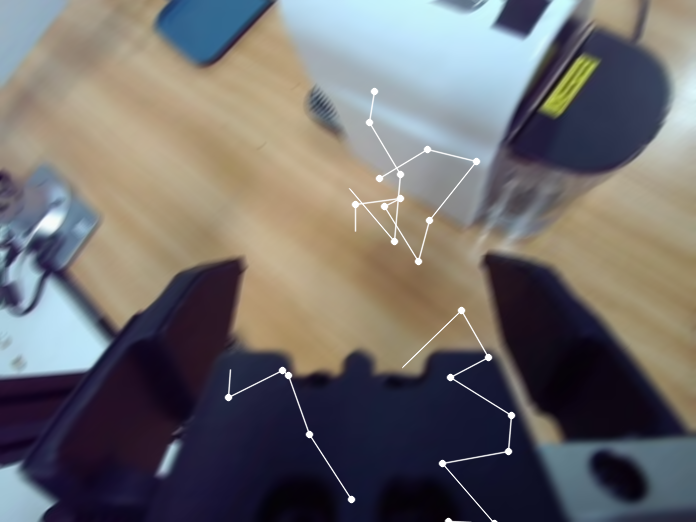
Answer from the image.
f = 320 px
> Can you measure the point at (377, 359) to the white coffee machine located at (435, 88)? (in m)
0.268
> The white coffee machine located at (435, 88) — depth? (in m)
0.204
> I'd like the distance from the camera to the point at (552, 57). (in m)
0.203
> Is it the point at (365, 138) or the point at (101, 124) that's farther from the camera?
point at (101, 124)
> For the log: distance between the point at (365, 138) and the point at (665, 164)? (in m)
0.317
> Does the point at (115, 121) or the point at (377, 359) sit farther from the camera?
point at (115, 121)
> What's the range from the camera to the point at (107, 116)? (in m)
0.530
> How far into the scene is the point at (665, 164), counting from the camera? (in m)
0.333
